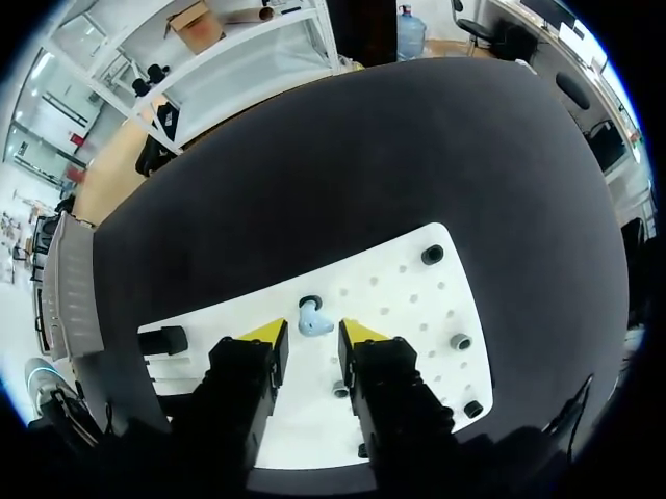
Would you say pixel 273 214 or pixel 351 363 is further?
pixel 273 214

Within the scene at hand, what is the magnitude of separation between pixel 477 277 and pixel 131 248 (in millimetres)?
343

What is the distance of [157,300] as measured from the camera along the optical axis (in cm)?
16.8

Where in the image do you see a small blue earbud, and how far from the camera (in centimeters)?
(313, 325), 10.2 centimeters

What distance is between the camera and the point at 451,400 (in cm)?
10.2

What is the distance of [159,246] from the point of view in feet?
0.593

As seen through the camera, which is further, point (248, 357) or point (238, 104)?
point (238, 104)

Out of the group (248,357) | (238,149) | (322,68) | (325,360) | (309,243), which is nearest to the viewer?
(248,357)

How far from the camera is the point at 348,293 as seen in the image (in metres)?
0.134

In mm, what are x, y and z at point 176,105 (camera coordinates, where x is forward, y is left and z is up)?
(1198, 1125, 1075)

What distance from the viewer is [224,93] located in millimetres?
1131

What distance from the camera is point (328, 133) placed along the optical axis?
0.170 metres

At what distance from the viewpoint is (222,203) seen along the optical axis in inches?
6.85

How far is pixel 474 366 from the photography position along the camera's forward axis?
105 millimetres

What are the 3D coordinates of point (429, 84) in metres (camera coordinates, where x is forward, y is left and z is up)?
(0.166, -0.115, 0.166)

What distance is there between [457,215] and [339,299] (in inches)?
4.02

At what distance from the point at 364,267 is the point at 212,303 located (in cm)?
11.9

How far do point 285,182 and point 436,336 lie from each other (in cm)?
15.5
